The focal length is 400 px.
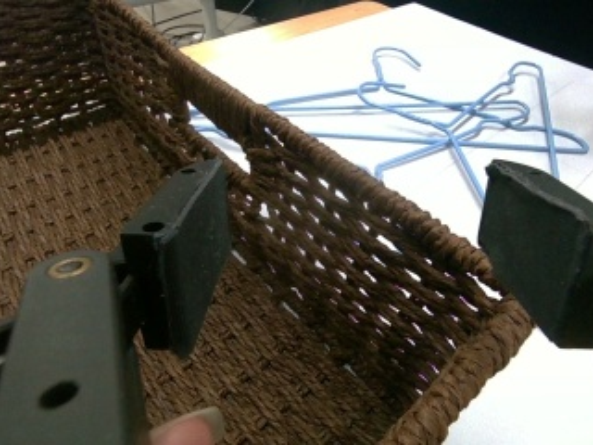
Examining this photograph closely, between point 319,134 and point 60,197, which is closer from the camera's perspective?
point 60,197

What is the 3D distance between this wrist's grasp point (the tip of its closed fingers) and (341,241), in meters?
0.074

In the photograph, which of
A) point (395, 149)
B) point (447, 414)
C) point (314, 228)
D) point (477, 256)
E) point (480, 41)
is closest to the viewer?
point (447, 414)

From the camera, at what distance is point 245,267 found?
0.867 feet

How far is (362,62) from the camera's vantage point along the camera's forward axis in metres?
0.498

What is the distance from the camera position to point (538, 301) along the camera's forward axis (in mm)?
83

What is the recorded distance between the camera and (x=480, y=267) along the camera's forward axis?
0.122m

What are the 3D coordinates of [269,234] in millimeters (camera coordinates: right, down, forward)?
(-14, 7, 227)

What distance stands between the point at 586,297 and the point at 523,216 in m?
0.022

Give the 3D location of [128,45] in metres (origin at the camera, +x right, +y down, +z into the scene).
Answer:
(-0.117, -0.125, 0.293)

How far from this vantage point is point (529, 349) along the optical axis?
9.01 inches

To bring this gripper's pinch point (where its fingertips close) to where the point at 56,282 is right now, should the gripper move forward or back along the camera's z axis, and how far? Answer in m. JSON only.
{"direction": "back", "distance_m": 0.036}

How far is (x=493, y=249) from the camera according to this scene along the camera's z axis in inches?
3.97

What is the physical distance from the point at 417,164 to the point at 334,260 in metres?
0.202

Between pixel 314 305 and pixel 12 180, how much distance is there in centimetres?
25.3

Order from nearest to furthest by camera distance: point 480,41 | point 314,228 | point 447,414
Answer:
point 447,414, point 314,228, point 480,41

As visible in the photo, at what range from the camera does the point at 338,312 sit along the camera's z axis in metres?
0.205

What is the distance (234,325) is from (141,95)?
0.192 meters

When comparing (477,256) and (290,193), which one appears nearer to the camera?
(477,256)

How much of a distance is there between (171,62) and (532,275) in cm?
23.1

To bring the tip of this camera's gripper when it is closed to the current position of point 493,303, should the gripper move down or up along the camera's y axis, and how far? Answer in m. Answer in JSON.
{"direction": "down", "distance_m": 0.030}

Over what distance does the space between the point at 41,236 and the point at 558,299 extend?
0.301 metres

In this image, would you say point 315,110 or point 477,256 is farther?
point 315,110

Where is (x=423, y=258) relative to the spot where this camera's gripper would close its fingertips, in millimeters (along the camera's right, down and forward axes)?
(32, 18, 35)

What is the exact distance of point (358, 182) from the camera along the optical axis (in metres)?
0.156

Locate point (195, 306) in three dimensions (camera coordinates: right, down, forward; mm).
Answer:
(-21, 18, 88)

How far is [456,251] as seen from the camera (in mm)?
129
